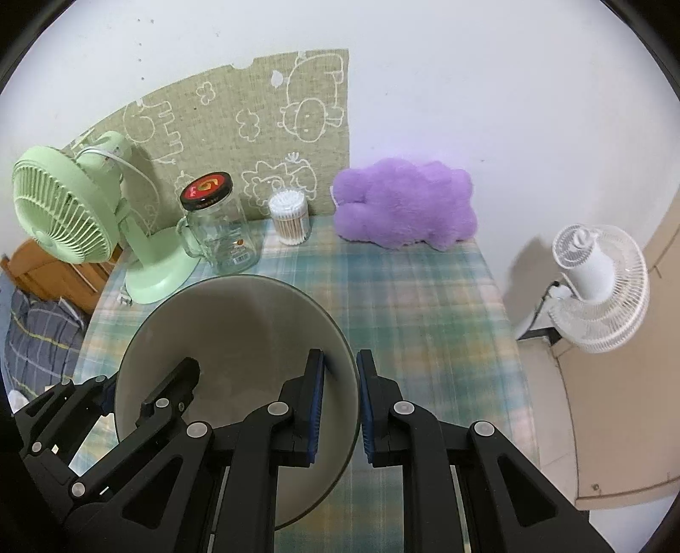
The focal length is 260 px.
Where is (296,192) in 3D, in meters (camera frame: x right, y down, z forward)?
(-0.063, -0.149, 0.371)

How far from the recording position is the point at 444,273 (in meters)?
0.360

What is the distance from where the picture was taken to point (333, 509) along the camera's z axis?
194 millimetres

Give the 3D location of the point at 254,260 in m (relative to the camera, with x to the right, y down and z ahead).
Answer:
(-0.126, -0.046, 0.380)

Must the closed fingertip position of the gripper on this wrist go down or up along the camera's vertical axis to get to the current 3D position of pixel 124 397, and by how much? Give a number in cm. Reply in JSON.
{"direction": "down", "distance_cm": 2.1}

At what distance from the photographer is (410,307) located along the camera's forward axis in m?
0.330

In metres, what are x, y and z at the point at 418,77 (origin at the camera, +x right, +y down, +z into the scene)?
(0.111, -0.293, 0.256)

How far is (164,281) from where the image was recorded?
357mm

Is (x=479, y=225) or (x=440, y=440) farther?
(x=479, y=225)

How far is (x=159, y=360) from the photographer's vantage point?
0.400 ft

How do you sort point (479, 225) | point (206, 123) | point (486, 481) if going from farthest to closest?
point (479, 225)
point (206, 123)
point (486, 481)

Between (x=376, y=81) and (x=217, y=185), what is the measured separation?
25.2cm

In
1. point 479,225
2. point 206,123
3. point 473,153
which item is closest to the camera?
point 206,123

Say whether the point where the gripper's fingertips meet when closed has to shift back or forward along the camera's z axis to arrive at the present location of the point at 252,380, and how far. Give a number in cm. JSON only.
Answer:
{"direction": "forward", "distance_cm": 2.6}

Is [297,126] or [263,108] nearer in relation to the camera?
[263,108]

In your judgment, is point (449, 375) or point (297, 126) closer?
point (449, 375)

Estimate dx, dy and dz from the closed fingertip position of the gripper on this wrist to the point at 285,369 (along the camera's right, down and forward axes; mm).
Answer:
(-32, 10, 20)

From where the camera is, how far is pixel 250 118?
306 millimetres

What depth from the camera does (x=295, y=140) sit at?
34.3cm

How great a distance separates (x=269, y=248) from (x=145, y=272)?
23.1 cm

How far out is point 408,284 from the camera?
0.352 meters

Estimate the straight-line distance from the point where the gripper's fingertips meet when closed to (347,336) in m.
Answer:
0.182

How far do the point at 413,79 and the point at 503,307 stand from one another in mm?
346

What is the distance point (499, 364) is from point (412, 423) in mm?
277

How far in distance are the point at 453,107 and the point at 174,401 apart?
453mm

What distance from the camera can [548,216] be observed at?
43.5 centimetres

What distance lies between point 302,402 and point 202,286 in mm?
90
